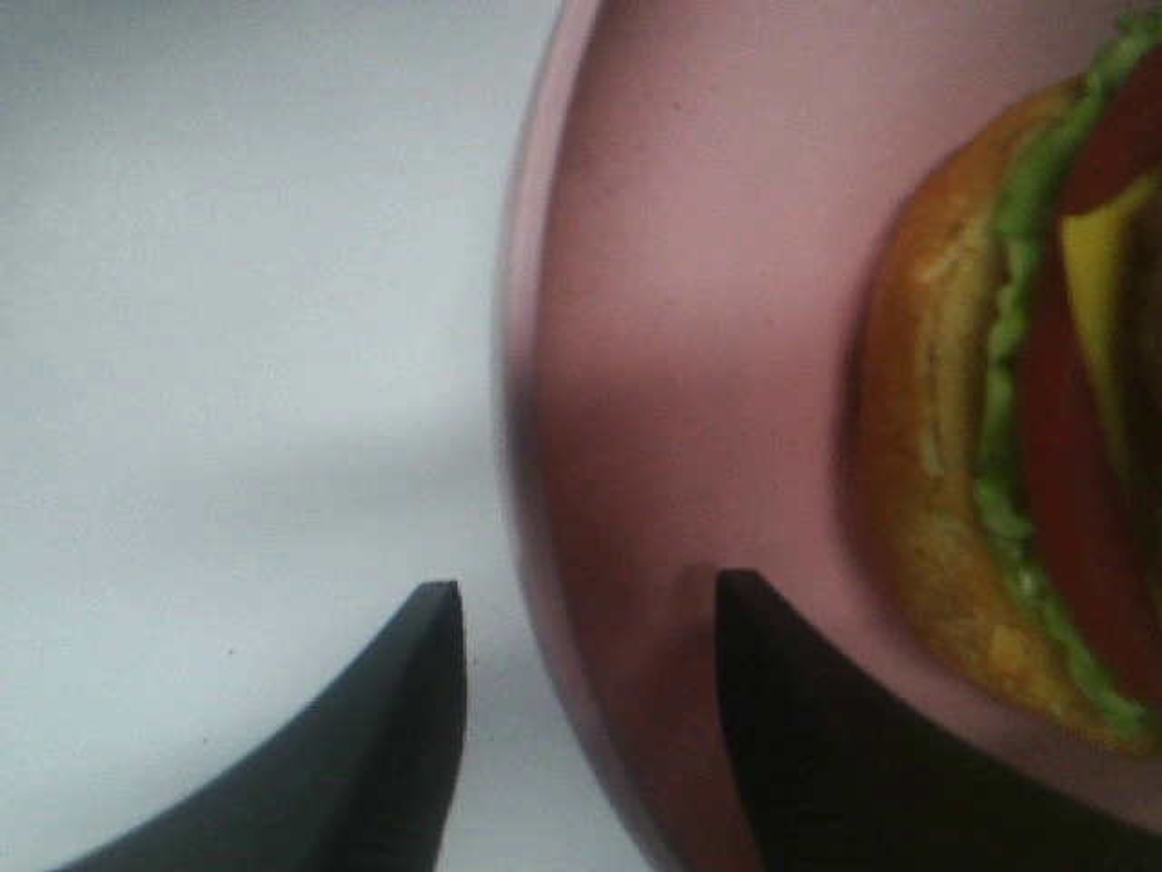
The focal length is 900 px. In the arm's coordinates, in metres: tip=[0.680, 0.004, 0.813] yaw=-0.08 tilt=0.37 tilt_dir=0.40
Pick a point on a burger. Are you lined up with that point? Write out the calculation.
Burger: at (1010, 422)
Spot straight below the gripper: (465, 493)
Gap right in the image ≈ 0.055 m
Gap up in the image ≈ 0.028 m
Image right, in the arm's axes = (cos(yaw), sin(yaw)) = (cos(-0.08), sin(-0.08)) = (0.997, -0.080)
Image up, in the arm's axes = (-sin(yaw), cos(yaw)) = (0.080, 0.997)
Move = gap right × image right + gap up × image up = 0.055 × (0.997, -0.080) + 0.028 × (0.080, 0.997) = (0.057, 0.024) m
New position = tip + move = (0.680, 0.004) + (0.057, 0.024) = (0.737, 0.028) m
Distance to move = √(0.057² + 0.024²) = 0.062 m
Lined up (within 0.02 m)? 0.062 ≥ 0.02, so no
